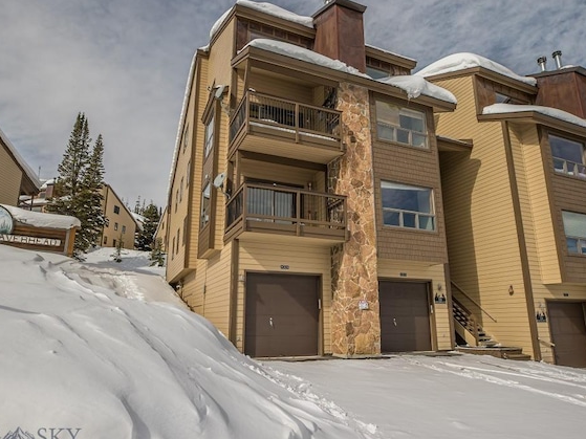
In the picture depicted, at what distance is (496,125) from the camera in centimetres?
1659

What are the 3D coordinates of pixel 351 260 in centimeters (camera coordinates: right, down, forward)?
(185, 129, 1256)

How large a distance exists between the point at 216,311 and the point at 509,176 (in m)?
12.3

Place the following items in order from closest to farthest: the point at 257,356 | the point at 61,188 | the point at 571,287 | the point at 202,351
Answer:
the point at 202,351
the point at 257,356
the point at 571,287
the point at 61,188

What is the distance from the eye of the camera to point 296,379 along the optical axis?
7417mm

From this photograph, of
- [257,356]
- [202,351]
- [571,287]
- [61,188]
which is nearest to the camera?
[202,351]

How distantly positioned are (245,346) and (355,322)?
340 centimetres

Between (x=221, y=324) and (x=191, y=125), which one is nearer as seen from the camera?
(x=221, y=324)

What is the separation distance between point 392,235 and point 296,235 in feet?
11.8

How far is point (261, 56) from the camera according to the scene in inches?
499

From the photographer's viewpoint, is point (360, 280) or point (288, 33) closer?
point (360, 280)

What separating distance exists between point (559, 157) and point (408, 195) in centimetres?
751

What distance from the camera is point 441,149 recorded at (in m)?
17.1

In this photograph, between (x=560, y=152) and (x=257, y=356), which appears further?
(x=560, y=152)

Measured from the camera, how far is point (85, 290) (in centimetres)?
663

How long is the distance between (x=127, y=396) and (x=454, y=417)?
177 inches

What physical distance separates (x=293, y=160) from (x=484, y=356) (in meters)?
9.10

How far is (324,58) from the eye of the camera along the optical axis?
45.3ft

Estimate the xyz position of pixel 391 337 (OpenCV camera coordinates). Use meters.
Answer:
(3.32, 4.00, 13.49)

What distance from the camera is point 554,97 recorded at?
19.4 m

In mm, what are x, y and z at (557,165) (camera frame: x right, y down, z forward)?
(10984, -2271, 16574)

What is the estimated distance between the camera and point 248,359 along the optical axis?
801 cm

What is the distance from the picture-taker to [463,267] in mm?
17119
